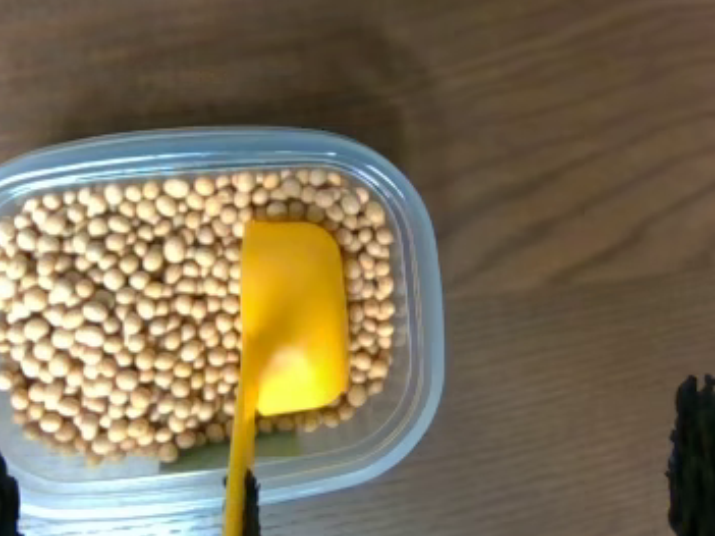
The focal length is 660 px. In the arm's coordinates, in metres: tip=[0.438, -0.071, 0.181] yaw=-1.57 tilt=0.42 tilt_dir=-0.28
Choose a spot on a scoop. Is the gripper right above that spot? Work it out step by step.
Scoop: at (294, 290)
Going straight down, the gripper lands at: (273, 336)
Error right in the image: about 0.007 m
Error up in the image: about 0.014 m
Image right, in the arm's axes = (cos(yaw), sin(yaw)) = (cos(-1.57), sin(-1.57)) = (0.001, -1.000)
Image up, in the arm's axes = (-sin(yaw), cos(yaw)) = (1.000, 0.001)
Move = error right * image right + error up * image up = 0.007 * (0.001, -1.000) + 0.014 * (1.000, 0.001) = (0.014, -0.007) m
Target = tip + move = (0.438, -0.071) + (0.014, -0.007) = (0.452, -0.078) m
Distance to move = sqrt(0.014^2 + (-0.007)^2) = 0.016 m
Lined up (within 0.02 m)? 0.016 < 0.02, so yes
